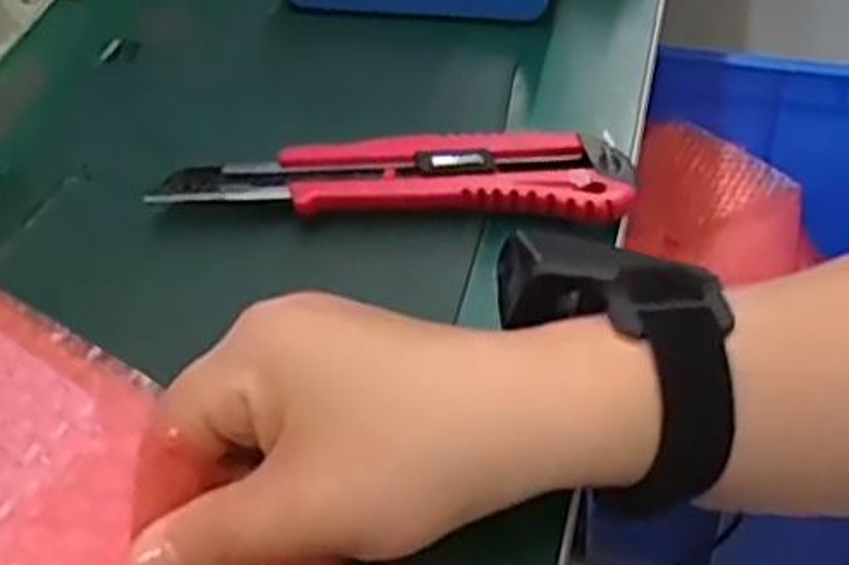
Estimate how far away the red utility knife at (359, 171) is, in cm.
39.1
